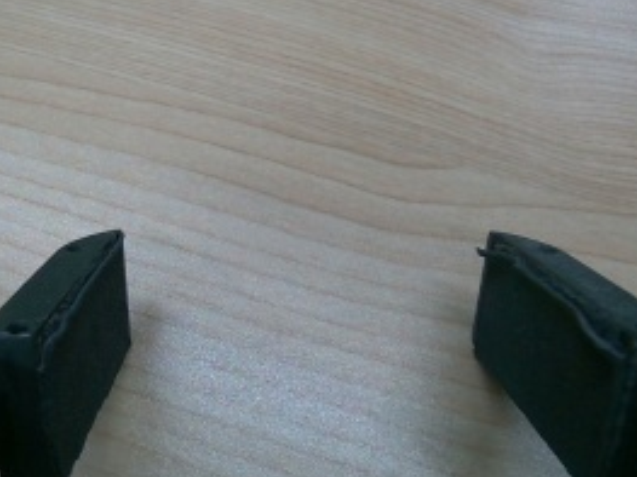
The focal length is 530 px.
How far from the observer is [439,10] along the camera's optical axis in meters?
0.157

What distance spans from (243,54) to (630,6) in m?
0.115

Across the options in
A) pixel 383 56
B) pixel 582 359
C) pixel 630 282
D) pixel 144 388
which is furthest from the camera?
pixel 383 56

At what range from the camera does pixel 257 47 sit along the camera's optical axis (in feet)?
0.474

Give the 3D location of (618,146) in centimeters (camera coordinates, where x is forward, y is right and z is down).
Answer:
(13.8, 7.3, -2.3)

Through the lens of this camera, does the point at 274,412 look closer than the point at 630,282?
Yes

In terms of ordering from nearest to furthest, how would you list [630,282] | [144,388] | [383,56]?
[144,388]
[630,282]
[383,56]

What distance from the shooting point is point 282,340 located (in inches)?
4.20

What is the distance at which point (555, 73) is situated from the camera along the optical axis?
14.8 cm

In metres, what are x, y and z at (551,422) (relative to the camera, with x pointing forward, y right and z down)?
(0.077, 0.032, 0.025)

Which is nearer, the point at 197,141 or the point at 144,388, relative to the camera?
the point at 144,388

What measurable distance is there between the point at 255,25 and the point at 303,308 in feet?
0.283

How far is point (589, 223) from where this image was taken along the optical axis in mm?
126

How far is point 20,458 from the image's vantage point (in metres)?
0.062

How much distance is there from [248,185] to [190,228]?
17 millimetres

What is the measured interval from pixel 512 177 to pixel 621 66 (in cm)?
5.3

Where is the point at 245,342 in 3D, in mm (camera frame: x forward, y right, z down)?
(106, -15, 21)

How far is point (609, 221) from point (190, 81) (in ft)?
0.350

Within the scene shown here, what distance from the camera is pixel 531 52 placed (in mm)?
152

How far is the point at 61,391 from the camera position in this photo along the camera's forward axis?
0.065m

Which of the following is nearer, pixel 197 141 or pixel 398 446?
pixel 398 446

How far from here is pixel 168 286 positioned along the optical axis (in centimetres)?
10.9

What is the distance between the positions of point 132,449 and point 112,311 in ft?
0.100
